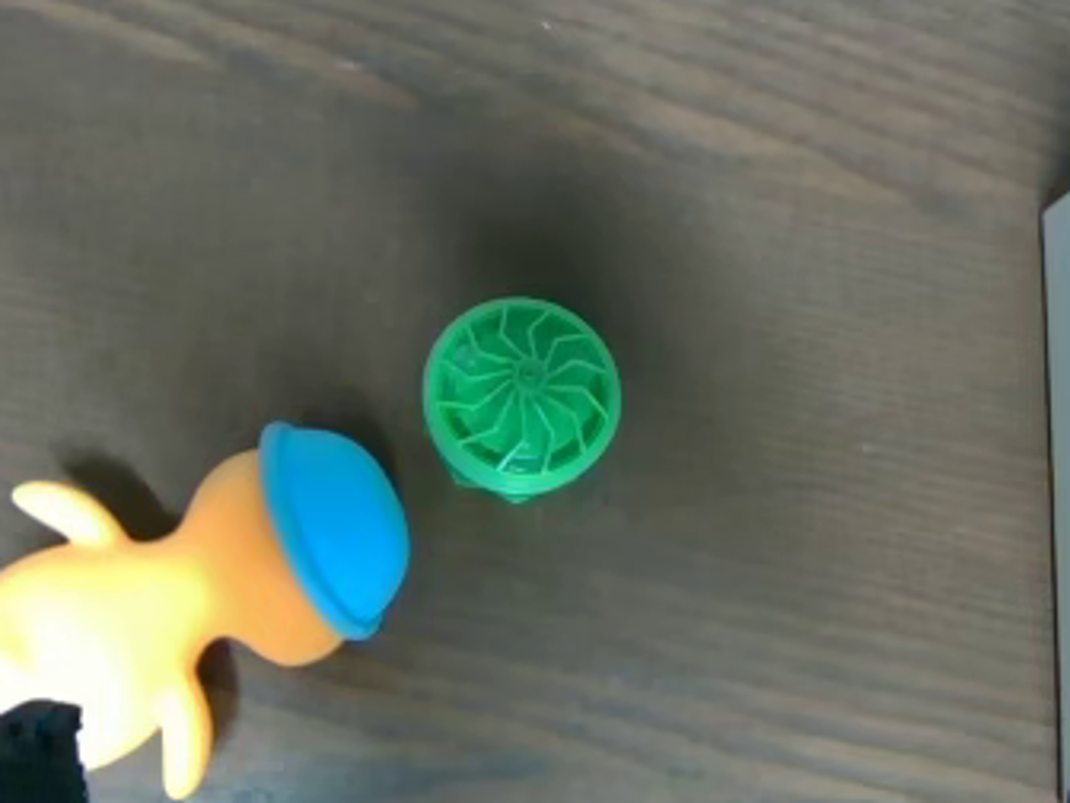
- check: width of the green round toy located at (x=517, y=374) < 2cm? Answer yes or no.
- No.
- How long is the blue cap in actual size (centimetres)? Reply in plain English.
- around 4.9cm
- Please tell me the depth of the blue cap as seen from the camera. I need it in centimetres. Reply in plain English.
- About 23.3cm from the camera.
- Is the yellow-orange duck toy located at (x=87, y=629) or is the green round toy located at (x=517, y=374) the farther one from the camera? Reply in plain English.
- It would be the green round toy.
